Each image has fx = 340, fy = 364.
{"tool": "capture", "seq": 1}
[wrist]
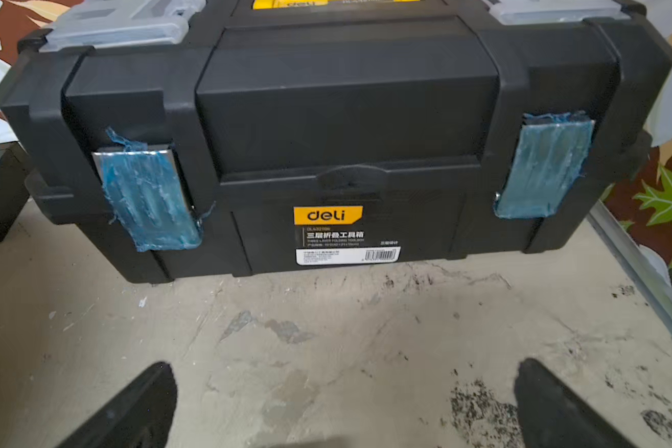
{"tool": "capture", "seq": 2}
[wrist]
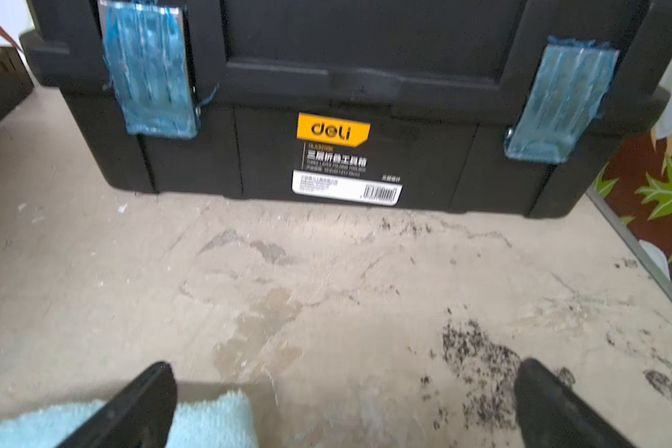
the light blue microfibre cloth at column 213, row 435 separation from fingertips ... 89 mm
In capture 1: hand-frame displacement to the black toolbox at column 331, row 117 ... left 8 mm; up 30 mm; forward 134 mm
